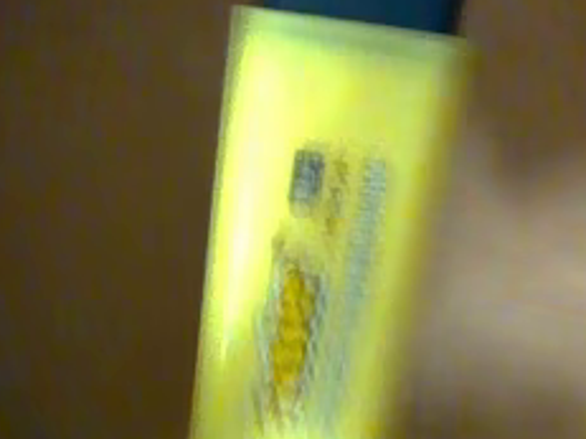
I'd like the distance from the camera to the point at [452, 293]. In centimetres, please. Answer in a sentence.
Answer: The point at [452, 293] has a depth from the camera of 14.9 cm.
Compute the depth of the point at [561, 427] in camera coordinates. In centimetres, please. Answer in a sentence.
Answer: From the viewpoint of this photo, the point at [561, 427] is 15.1 cm away.
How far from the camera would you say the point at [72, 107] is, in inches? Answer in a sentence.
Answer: In camera coordinates, the point at [72, 107] has a depth of 5.6 in.
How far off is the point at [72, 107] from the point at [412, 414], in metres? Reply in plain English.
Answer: Straight-line distance, the point at [412, 414] to the point at [72, 107]: 0.081 m.
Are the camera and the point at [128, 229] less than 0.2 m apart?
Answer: yep
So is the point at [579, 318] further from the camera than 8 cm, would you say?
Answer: yep
